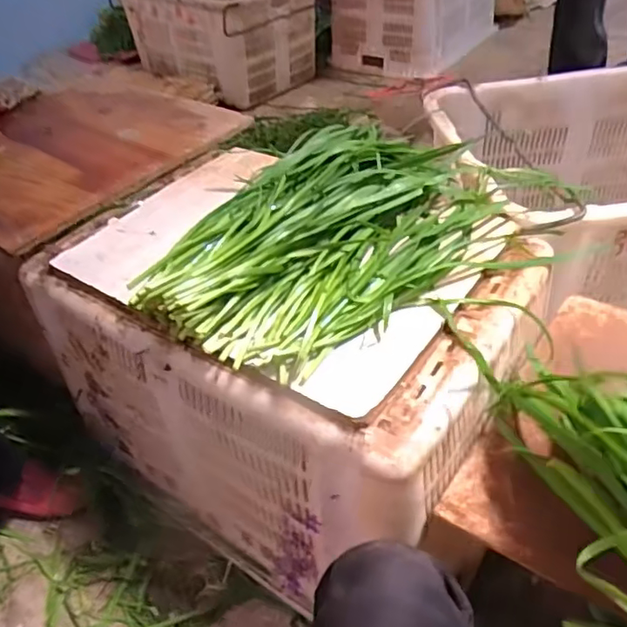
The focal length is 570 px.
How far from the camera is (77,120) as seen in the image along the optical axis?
1103 mm

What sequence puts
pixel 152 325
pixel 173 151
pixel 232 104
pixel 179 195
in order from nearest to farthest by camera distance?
pixel 152 325 → pixel 179 195 → pixel 173 151 → pixel 232 104

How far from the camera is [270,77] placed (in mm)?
2140

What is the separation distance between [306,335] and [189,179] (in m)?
0.453

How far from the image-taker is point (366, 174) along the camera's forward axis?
71.9 centimetres

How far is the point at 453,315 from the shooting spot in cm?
60.9

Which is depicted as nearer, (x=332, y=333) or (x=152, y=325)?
(x=332, y=333)

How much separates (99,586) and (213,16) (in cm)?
180.6

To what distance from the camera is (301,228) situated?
2.136ft

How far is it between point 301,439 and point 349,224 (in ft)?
0.888

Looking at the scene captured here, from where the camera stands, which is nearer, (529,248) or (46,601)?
(529,248)

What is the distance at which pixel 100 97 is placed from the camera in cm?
117.7

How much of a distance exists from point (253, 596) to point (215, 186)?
23.19 inches

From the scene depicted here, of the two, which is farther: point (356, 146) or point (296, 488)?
point (356, 146)

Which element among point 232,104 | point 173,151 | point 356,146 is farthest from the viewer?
point 232,104

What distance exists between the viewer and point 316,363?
56.0 cm

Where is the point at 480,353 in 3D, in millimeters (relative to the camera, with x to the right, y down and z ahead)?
(165, 39, 567)

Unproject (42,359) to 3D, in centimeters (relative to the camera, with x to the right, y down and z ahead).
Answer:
(-45.9, 7.7, 97.1)

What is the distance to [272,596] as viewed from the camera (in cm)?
77.2

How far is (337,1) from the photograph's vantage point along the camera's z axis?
221.0cm

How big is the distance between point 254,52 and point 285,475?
6.031ft

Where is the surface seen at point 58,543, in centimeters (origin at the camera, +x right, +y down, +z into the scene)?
(-37.6, 34.0, 84.8)

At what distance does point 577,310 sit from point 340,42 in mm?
1920
